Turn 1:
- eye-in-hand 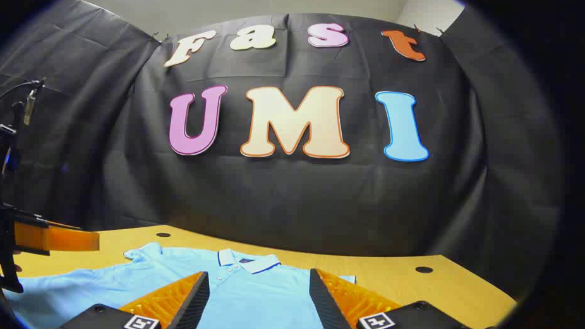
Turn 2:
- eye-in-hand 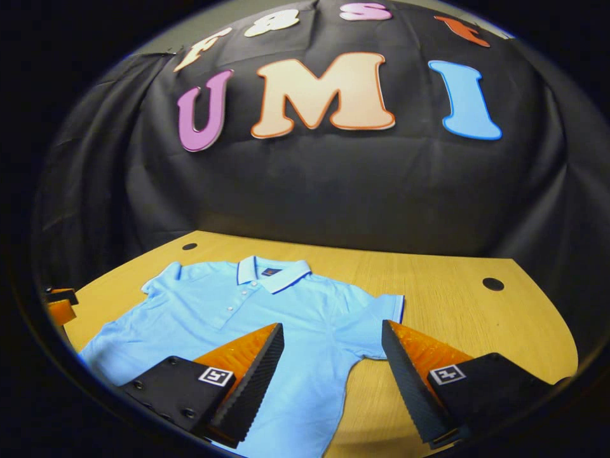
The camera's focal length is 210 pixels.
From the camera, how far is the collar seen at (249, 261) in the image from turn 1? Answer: That's 44.9 cm.
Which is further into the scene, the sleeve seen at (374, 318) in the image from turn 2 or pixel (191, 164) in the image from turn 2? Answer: Farther: pixel (191, 164) in the image from turn 2
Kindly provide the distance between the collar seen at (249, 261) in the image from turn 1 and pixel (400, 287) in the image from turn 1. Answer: The distance is about 38.8 cm.
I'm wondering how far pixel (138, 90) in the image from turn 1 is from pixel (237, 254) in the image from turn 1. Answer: Around 100.0 cm, point to point.
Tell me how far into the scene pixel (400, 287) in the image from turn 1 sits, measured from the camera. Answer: Estimated at 32.9 cm.
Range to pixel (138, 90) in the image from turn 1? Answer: Looks like 74.5 cm.
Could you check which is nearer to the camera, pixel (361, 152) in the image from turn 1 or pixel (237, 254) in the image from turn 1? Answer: Pixel (237, 254) in the image from turn 1, by the look of it.
